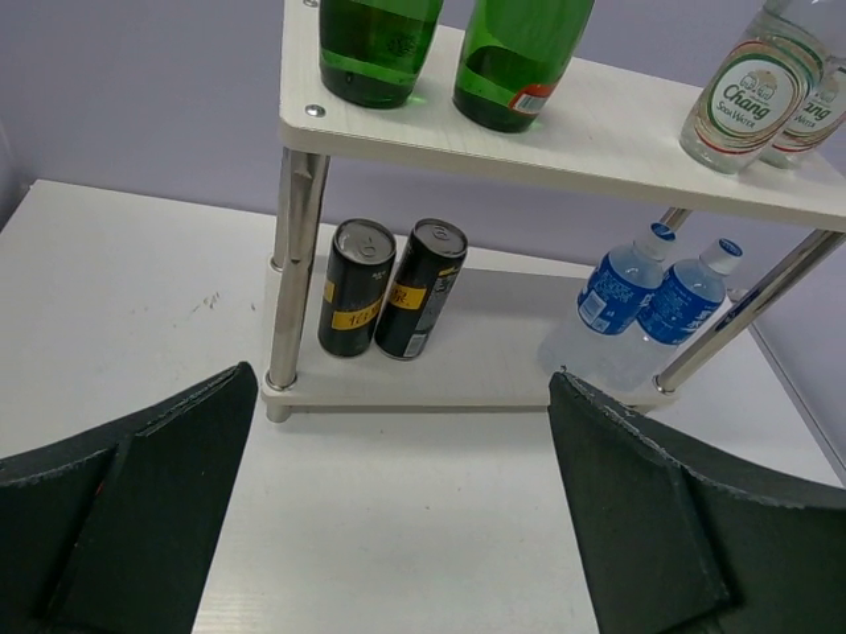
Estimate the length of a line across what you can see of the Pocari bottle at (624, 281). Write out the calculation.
Actual span ≈ 18.3 cm
Edge pixels: (564, 365), (665, 226)
Span in the image = √((665 − 564)² + (365 − 226)²) = 172 px
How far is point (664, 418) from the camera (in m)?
0.696
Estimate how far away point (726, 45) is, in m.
0.608
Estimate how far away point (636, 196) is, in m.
0.361
